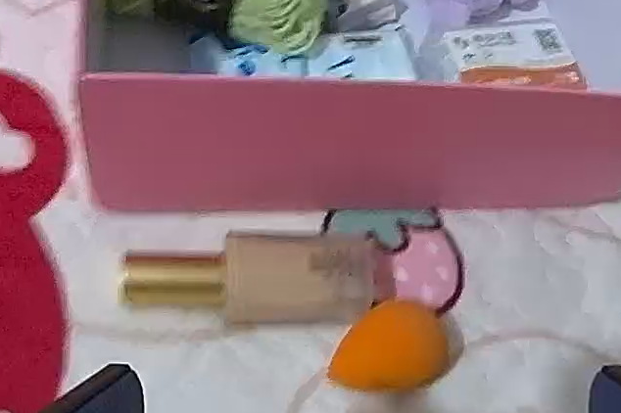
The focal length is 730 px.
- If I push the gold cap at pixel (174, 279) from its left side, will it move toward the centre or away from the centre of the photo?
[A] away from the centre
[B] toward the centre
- [B]
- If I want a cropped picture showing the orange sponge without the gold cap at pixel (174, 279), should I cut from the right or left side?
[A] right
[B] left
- [B]
